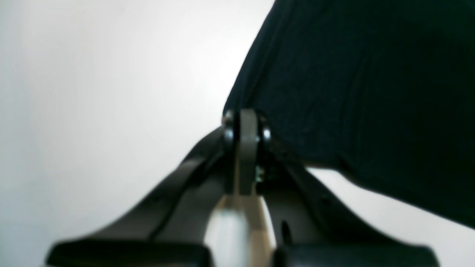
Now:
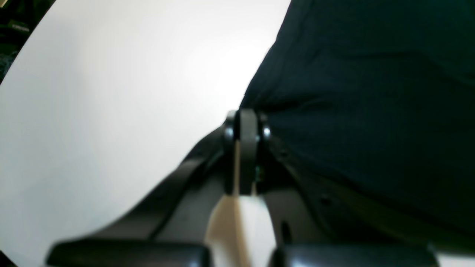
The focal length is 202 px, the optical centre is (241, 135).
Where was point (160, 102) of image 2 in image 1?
[131, 95]
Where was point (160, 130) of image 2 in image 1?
[130, 135]
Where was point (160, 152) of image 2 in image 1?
[130, 167]
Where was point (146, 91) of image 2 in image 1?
[111, 78]
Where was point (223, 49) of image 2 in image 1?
[220, 20]
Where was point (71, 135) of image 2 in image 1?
[9, 140]
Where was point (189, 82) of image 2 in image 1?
[171, 67]
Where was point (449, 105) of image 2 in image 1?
out of view
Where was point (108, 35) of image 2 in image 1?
out of view
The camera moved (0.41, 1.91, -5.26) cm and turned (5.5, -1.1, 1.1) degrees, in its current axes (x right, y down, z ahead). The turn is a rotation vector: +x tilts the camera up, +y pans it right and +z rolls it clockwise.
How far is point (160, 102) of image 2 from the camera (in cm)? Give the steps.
In image 1: (131, 95)
Lens distortion: small
Without the rotation = (131, 95) rotated by (-5.5, 1.1, -1.1) degrees = (137, 117)
Parallax in x = 137 - 160 = -23 px
Pixels from centre = 137 - 241 = -104 px
Depth = (focal length * move right - pixels from centre * move ahead) / parallax = (202 * 0.41 - (-104) * (-5.26)) / (-23) = (82.82 - 547.04) / (-23) = -464.22 / (-23) = 20.2 cm
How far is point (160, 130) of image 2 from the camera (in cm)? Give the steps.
In image 1: (130, 135)
Lens distortion: small
Without the rotation = (130, 135) rotated by (-5.5, 1.1, -1.1) degrees = (135, 156)
Parallax in y = 156 - 130 = 26 px
Pixels from centre = 156 - 135 = 21 px
Depth = (focal length * move down - pixels from centre * move ahead) / parallax = (202 * 1.91 - 21 * (-5.26)) / 26 = (385.82 - (-110.46)) / 26 = 496.28 / 26 = 19.1 cm
